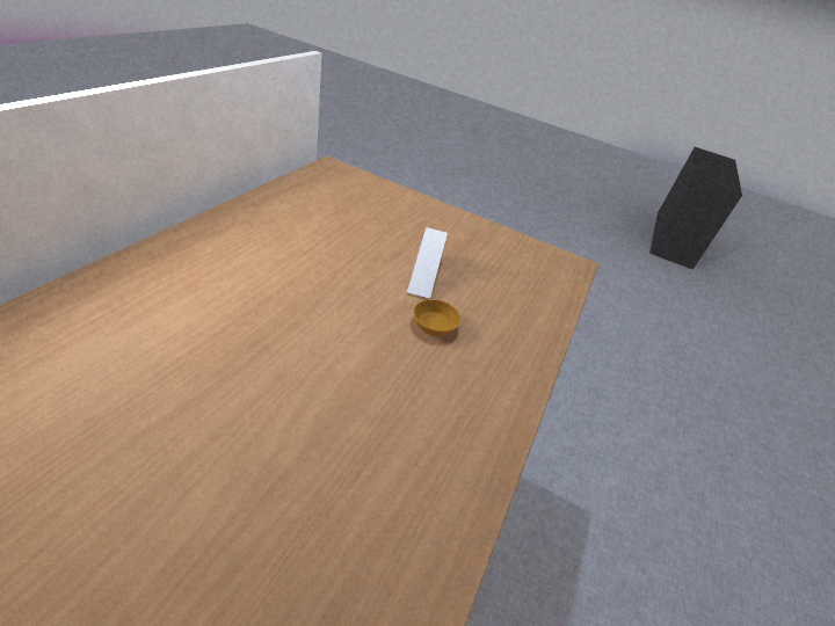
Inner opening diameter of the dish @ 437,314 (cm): 8
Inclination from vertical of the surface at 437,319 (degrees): 88
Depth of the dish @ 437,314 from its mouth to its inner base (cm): 2
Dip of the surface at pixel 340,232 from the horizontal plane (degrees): 0
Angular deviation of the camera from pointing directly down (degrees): 51
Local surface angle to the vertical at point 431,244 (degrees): 63
